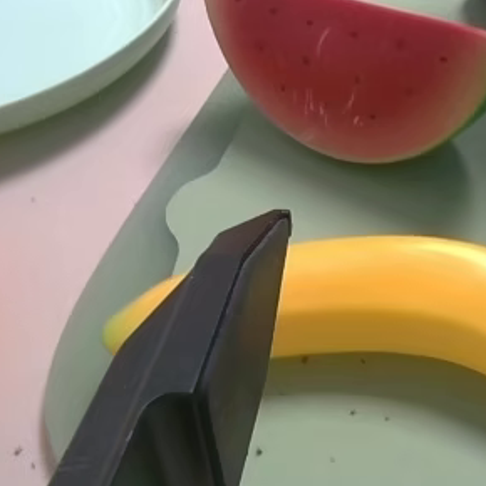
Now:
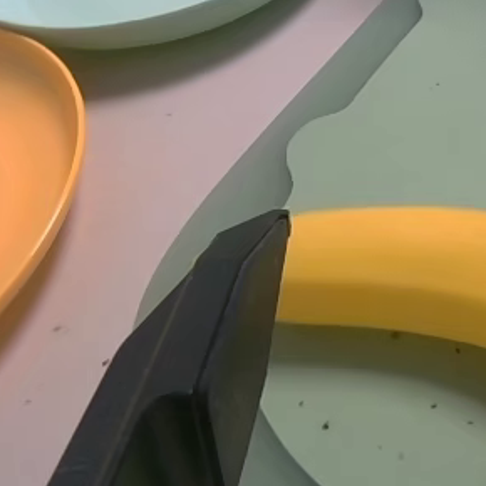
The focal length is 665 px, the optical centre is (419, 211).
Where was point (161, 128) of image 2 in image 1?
[27, 214]
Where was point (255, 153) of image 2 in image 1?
[133, 223]
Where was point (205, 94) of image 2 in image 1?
[67, 175]
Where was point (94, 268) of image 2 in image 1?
out of view
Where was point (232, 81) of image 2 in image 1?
[93, 159]
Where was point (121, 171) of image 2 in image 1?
out of view
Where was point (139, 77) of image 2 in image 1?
out of view
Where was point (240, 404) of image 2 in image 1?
on the gripper
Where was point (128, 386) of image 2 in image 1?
on the gripper
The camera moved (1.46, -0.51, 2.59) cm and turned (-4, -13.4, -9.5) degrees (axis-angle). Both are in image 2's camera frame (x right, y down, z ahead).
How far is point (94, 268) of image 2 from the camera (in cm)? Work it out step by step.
Match in image 1: out of view, so can't triangulate
Depth by eye ≈ 22.4 cm
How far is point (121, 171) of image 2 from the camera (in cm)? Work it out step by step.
Match in image 1: out of view, so can't triangulate
Depth by eye ≈ 25.2 cm
